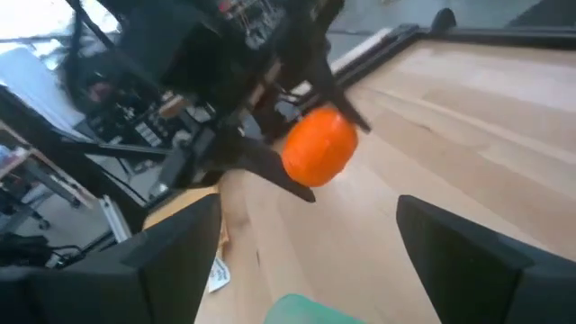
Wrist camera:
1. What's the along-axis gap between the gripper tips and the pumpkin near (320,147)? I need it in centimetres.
7.7 cm
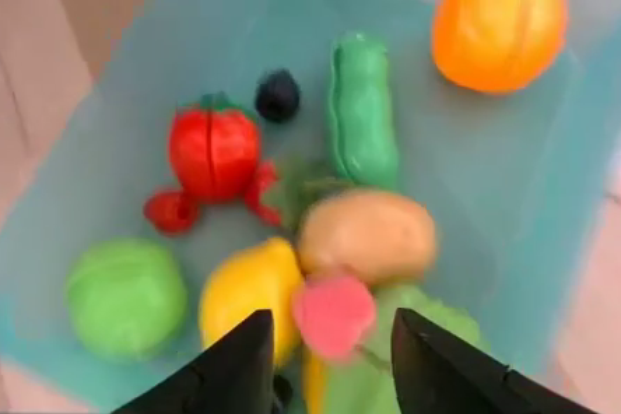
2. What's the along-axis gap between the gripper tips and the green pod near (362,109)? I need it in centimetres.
11.4 cm
